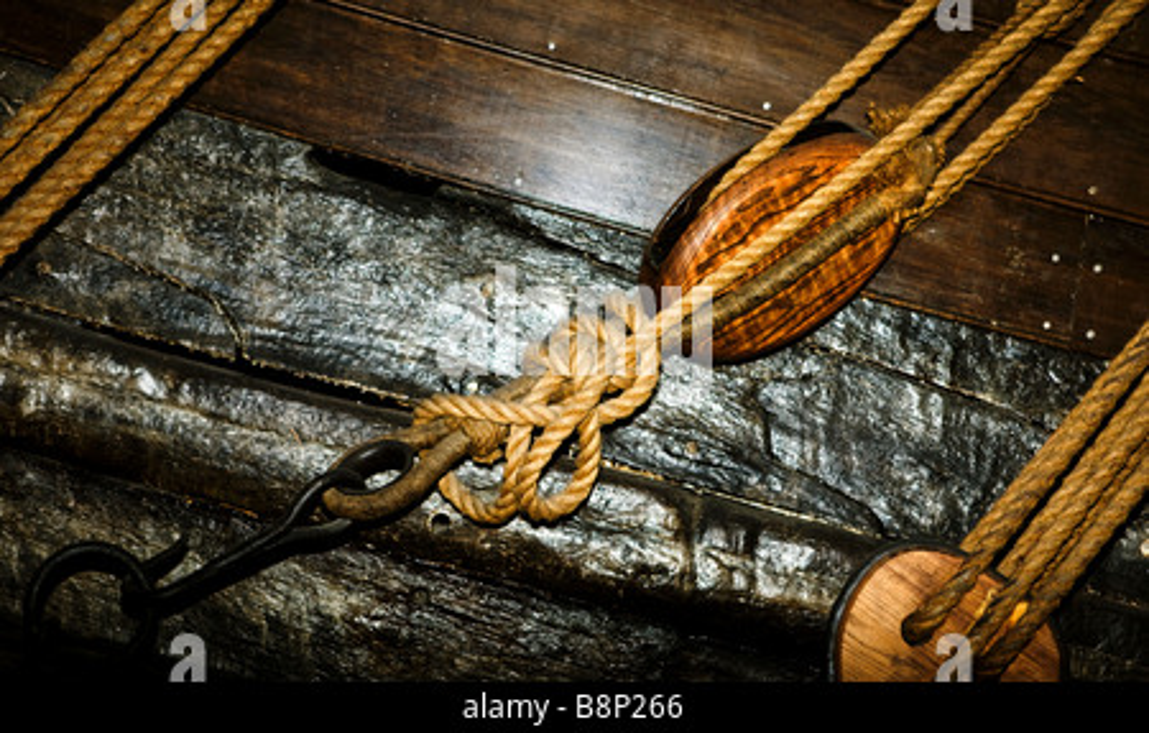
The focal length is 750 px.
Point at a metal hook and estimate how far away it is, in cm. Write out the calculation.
Pixel: (223, 568)
Edges: (24, 629), (412, 460)
Apparent span = √((412 - 24)² + (629 - 460)²) = 423 px
Real span ≈ 30.8 cm
Depth = focal length · real span / apparent span = 750 · 30.8 / 423 = 54.6 cm
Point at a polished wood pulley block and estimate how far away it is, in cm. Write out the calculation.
Pixel: (751, 218)
Edges: (660, 305), (874, 177)
Apparent span = √((874 - 660)² + (305 - 177)²) = 249 px
Real span ≈ 21.4 cm
Depth = focal length · real span / apparent span = 750 · 21.4 / 249 = 64.5 cm
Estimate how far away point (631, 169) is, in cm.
73.6
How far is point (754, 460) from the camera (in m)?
0.71
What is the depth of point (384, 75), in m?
0.73
